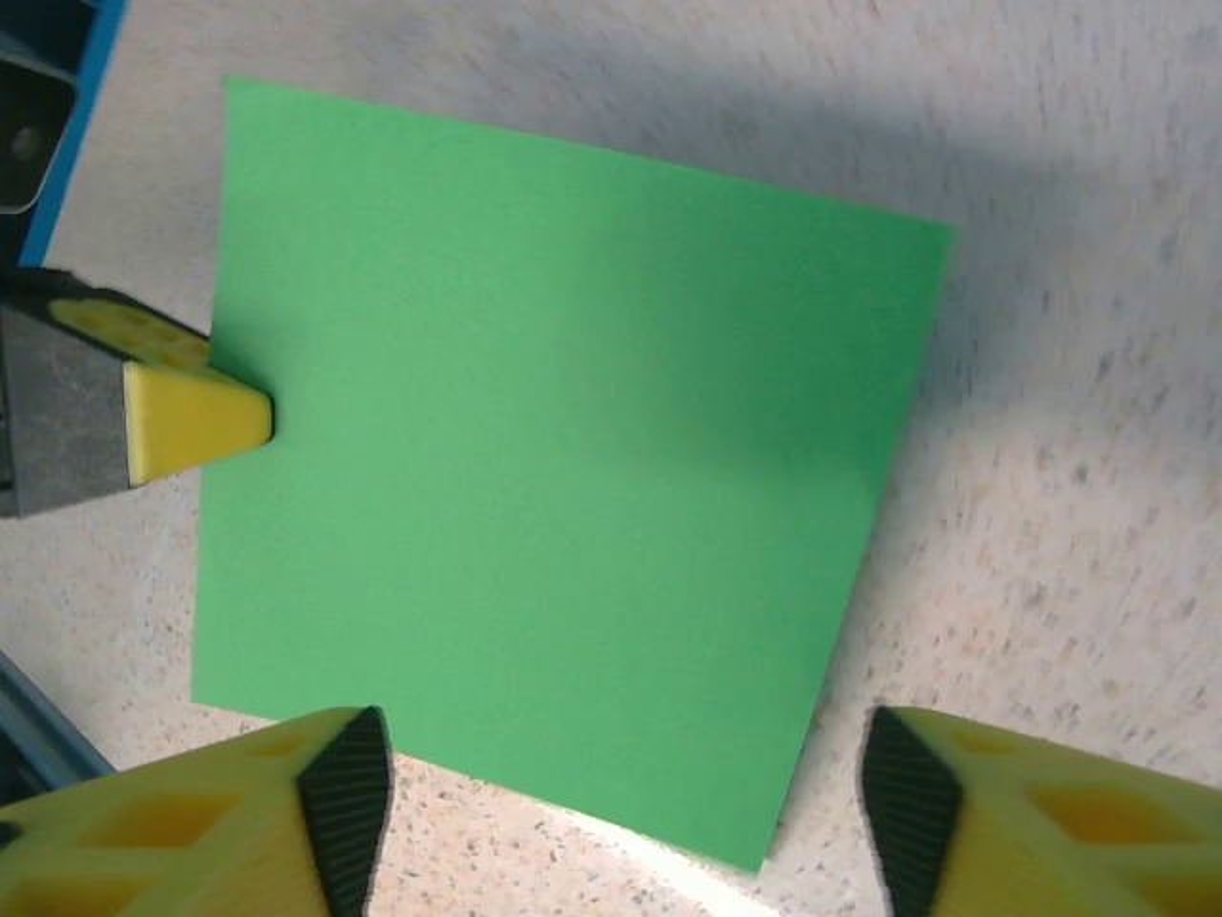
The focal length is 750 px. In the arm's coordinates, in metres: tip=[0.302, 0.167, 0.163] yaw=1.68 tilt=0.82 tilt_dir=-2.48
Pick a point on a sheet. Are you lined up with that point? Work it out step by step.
Sheet: pixel (554, 459)
Spot straight below the gripper: (880, 672)
Gap right in the image ≈ -0.070 m
Gap up in the image ≈ 0.060 m
Image right, in the arm's axes = (cos(yaw), sin(yaw)) = (cos(1.68), sin(1.68)) = (-0.109, 0.994)
Image up, in the arm's axes = (-sin(yaw), cos(yaw)) = (-0.994, -0.109)
Move = gap right · image right + gap up · image up = -0.070 · (-0.109, 0.994) + 0.060 · (-0.994, -0.109) = (-0.052, -0.076) m
New position = tip + move = (0.302, 0.167) + (-0.052, -0.076) = (0.250, 0.091) m
Distance to move = √((-0.052)² + (-0.076)²) = 0.092 m
Lined up (within 0.02 m)? 0.092 ≥ 0.02, so no
